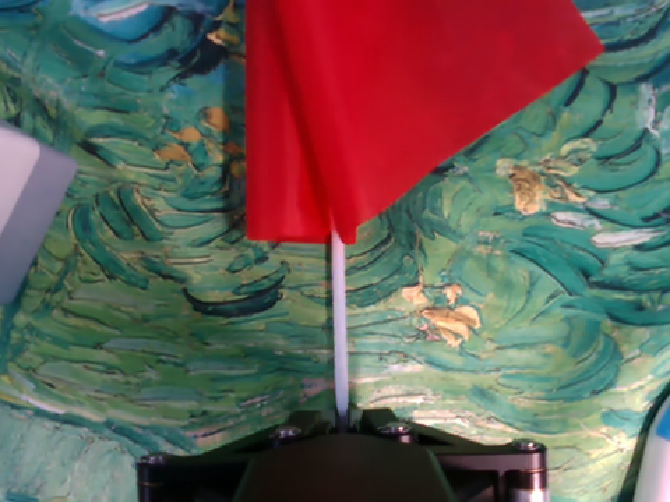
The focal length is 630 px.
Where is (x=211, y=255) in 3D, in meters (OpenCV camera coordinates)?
(-0.054, 0.002, 0.276)

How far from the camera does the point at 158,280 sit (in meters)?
0.276

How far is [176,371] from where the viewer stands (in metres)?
0.276

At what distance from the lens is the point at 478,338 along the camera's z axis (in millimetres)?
278

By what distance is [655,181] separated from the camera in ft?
0.923

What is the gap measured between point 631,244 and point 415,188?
0.100 m

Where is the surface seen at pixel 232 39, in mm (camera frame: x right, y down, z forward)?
(-45, -92, 279)

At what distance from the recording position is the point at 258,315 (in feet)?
0.907

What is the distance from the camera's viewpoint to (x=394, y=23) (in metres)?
0.252

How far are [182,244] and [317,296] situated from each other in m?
0.063

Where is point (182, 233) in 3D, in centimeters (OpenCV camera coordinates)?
(-6.6, -0.8, 27.6)

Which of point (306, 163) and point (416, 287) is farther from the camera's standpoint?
point (416, 287)

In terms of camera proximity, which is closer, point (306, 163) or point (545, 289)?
point (306, 163)

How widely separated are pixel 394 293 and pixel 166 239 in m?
0.102

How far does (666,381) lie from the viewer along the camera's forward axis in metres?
0.277

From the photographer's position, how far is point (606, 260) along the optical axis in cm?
28.0

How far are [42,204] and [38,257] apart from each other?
2.9 cm

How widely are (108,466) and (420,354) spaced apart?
5.68 inches

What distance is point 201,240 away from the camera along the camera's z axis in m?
0.276

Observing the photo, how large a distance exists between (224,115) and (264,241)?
5.8 centimetres

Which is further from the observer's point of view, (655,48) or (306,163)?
(655,48)
